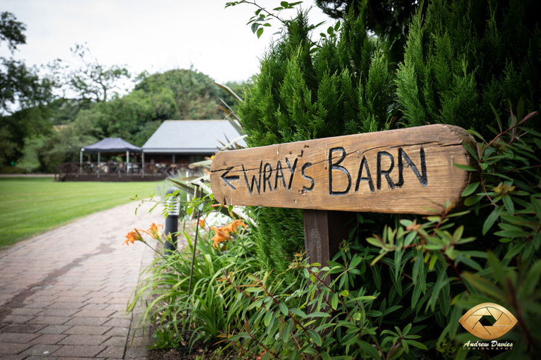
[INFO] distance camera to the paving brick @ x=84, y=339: 1.34 meters.
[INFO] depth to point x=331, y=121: 0.95 meters.
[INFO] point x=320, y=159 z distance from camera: 0.82 meters.
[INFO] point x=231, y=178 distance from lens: 1.02 meters.
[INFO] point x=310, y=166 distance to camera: 0.84 meters.
